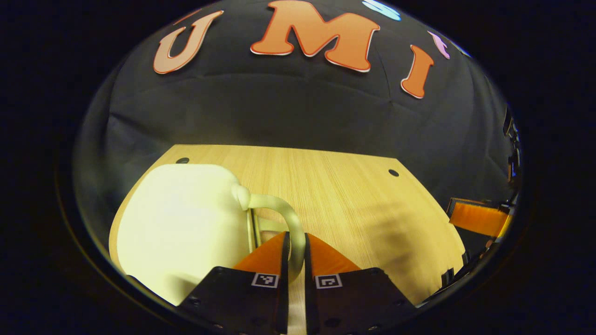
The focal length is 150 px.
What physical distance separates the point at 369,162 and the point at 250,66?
0.66 meters

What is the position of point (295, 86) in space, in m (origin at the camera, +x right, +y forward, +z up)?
(-0.006, 0.422, 0.314)

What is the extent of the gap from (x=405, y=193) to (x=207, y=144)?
0.87 m

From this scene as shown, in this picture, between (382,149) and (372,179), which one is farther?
(382,149)

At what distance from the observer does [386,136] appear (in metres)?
0.60

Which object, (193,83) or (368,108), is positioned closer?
(193,83)

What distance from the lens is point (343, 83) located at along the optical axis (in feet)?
1.38

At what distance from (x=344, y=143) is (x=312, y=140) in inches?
5.79

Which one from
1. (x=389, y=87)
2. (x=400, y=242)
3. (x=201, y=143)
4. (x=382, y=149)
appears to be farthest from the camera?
(x=382, y=149)

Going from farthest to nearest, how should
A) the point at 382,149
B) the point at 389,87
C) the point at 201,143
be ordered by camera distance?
1. the point at 382,149
2. the point at 201,143
3. the point at 389,87

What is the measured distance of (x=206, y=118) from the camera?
46.0 cm

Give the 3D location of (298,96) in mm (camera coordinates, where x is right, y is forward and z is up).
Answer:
(2, 452, 284)

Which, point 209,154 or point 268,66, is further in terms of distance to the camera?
point 209,154

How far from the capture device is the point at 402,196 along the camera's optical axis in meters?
0.49

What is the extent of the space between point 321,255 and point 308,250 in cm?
1.4

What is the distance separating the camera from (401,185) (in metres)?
0.54

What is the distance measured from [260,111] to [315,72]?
244mm

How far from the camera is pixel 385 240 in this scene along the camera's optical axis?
1.044 feet

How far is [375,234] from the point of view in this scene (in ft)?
1.10

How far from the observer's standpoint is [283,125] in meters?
0.54

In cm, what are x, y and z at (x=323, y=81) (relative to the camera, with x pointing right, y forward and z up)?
(8.6, 41.2, 33.7)

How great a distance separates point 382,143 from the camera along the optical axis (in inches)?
24.93

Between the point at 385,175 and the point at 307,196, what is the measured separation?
403mm
